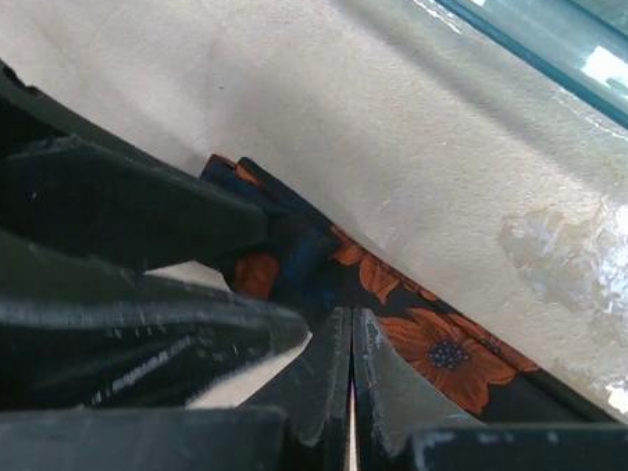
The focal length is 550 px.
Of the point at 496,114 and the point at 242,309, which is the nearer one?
the point at 242,309

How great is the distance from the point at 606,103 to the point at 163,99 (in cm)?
15.5

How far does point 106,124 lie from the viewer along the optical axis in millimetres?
224

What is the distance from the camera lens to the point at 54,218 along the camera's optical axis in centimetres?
15.2

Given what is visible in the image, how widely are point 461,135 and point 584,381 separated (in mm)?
90

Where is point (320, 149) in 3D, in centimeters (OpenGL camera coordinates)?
(0.3, 3.0, -19.3)

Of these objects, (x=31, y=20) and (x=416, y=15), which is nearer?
(x=416, y=15)

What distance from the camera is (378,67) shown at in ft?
0.595

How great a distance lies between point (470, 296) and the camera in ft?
0.595

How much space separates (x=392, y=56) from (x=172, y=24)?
0.275 ft

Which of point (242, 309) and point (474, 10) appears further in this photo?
point (474, 10)

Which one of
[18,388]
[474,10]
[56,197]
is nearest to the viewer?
[18,388]

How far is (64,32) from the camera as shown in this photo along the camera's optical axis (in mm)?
224

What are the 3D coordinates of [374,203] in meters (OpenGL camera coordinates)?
(0.021, 0.011, -0.189)

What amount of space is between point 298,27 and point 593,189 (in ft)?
0.364

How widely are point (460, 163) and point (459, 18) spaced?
45 mm

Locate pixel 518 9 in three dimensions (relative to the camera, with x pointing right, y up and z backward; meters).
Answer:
(0.062, 0.069, -0.163)

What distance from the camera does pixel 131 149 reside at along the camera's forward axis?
156 mm

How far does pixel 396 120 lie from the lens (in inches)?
7.15

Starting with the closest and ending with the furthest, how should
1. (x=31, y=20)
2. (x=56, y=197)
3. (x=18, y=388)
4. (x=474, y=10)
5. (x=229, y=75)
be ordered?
(x=18, y=388) → (x=56, y=197) → (x=474, y=10) → (x=229, y=75) → (x=31, y=20)

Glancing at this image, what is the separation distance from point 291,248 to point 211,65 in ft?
0.240

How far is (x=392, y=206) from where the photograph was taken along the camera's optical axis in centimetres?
18.7

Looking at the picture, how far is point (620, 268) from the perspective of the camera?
0.163 metres
